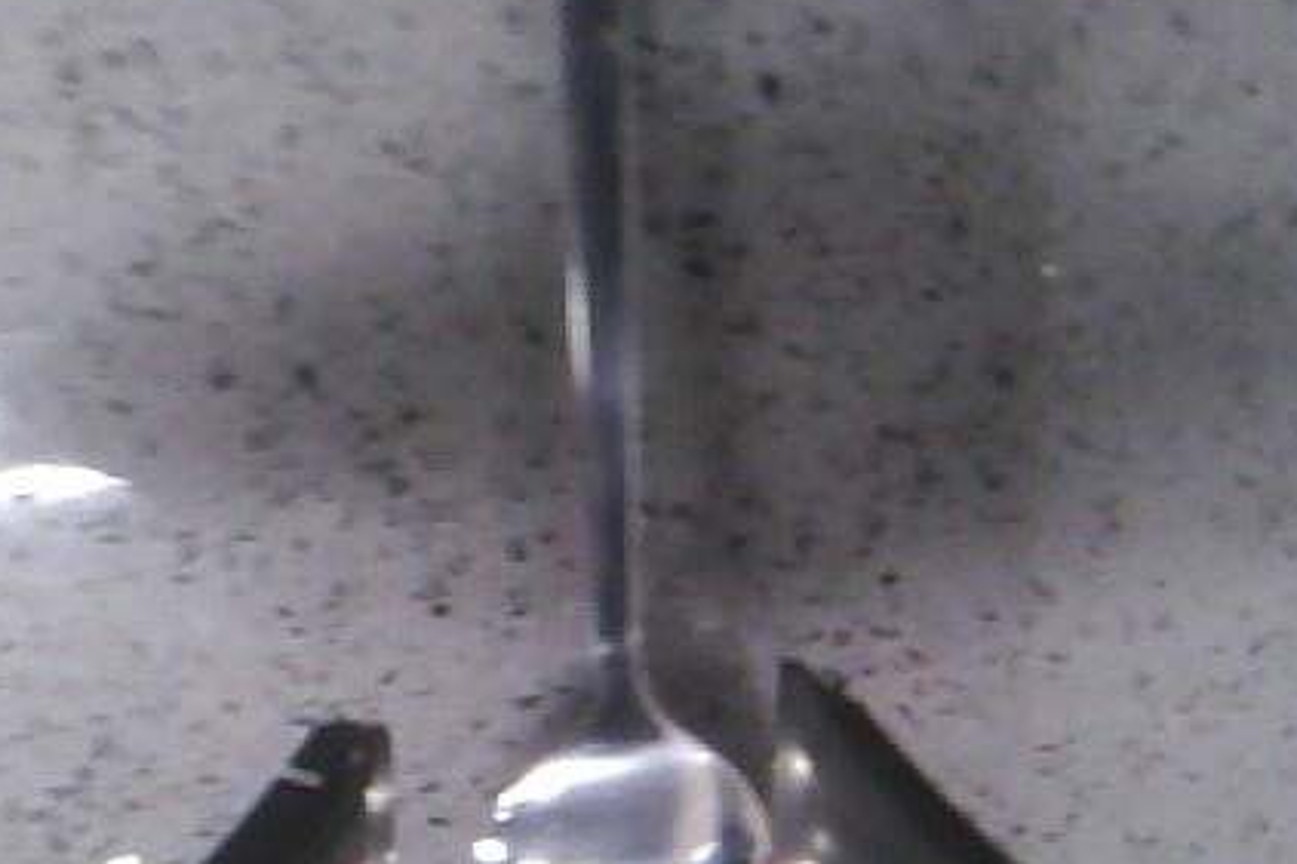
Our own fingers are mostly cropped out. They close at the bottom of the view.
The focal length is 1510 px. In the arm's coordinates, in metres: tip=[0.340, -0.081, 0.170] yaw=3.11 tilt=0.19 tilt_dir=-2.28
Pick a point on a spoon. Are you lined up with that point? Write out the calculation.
Spoon: pixel (619, 856)
Spot straight below the gripper: (533, 581)
Offset right in the image ≈ 0.009 m
Offset up in the image ≈ -0.036 m
Image right, in the arm's axes = (cos(yaw), sin(yaw)) = (cos(3.11), sin(3.11)) = (-1.000, 0.032)
Image up, in the arm's axes = (-sin(yaw), cos(yaw)) = (-0.032, -1.000)
Move = offset right · image right + offset up · image up = 0.009 · (-1.000, 0.032) + (-0.036) · (-0.032, -1.000) = (-0.008, 0.036) m
Target = tip + move = (0.340, -0.081) + (-0.008, 0.036) = (0.332, -0.045) m
Distance to move = √((-0.008)² + 0.036²) = 0.037 m
Lined up (within 0.02 m)? 0.037 ≥ 0.02, so no
